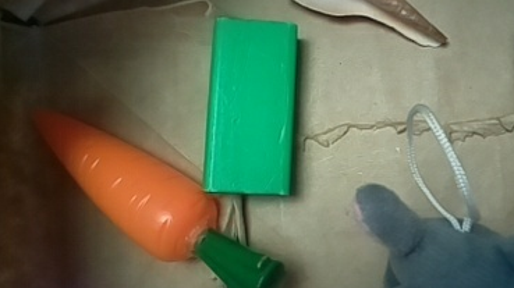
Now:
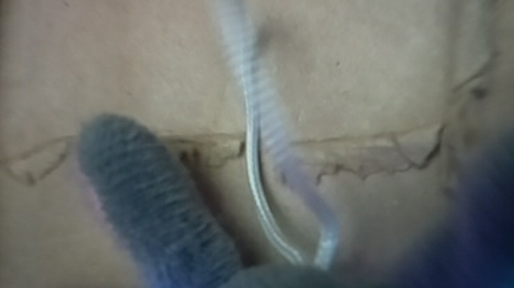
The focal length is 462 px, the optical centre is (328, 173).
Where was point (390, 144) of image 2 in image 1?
[497, 121]
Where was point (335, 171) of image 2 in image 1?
[471, 135]
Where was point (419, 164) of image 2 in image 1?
[510, 130]
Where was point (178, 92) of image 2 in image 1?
[397, 102]
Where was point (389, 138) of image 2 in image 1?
[496, 119]
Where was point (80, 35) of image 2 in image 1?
[349, 77]
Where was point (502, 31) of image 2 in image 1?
out of view
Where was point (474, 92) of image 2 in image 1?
out of view
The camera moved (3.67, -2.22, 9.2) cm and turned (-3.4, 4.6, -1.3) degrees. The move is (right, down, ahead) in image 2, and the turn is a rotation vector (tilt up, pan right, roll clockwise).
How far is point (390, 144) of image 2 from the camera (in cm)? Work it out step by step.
Match in image 1: (497, 121)
Lens distortion: small
Corrected for the turn = (497, 121) rotated by (3.4, -4.6, 1.3) degrees = (459, 98)
Parallax in x = 459 − 390 = 69 px
Pixels from centre = 459 − 328 = 131 px
Depth = (focal length × move right − pixels from centre × move ahead) / parallax = (462 × 3.67 − 131 × 9.2) / 69 = (1695.54 − 1205.2) / 69 = 490.34 / 69 = 7.1 cm
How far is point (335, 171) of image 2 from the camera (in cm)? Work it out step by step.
Match in image 1: (471, 135)
Lens distortion: small
Corrected for the turn = (471, 135) rotated by (3.4, -4.6, 1.3) degrees = (433, 111)
Parallax in x = 433 − 335 = 98 px
Pixels from centre = 433 − 328 = 105 px
Depth = (focal length × move right − pixels from centre × move ahead) / parallax = (462 × 3.67 − 105 × 9.2) / 98 = (1695.54 − 966) / 98 = 729.54 / 98 = 7.4 cm
